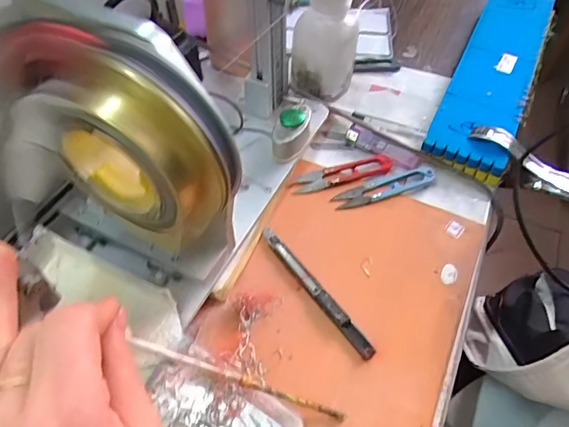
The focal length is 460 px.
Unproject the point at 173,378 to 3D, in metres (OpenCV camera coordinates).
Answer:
(-0.078, 0.116, 0.325)

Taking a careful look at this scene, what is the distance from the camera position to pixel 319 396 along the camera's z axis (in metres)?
0.320

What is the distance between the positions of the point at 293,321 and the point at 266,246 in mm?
70

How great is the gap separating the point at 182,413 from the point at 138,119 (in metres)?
0.199

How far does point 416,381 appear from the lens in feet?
1.066

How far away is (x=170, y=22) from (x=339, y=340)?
342 millimetres

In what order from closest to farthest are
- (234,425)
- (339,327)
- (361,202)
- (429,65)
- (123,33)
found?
(123,33) → (234,425) → (339,327) → (361,202) → (429,65)

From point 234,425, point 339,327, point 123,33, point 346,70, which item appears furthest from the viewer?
point 346,70

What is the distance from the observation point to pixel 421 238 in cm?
40.6

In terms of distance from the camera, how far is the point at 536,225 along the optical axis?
1.231 meters

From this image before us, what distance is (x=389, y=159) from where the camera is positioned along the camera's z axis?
1.469 ft

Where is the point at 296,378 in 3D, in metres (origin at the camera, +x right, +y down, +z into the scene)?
(0.009, 0.118, 0.328)

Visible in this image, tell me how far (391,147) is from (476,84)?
13.2 cm

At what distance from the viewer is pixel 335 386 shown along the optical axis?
1.065 feet

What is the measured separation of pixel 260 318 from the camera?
356 millimetres

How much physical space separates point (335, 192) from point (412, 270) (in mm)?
101

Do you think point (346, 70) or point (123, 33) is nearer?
point (123, 33)

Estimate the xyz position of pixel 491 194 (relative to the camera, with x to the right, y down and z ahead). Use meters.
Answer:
(0.197, -0.018, 0.431)

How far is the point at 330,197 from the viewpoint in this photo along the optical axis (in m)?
0.427

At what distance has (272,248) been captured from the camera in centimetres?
39.0

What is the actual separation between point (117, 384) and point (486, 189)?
0.364 metres

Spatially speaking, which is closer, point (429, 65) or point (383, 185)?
point (383, 185)

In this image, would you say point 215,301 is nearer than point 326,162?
Yes
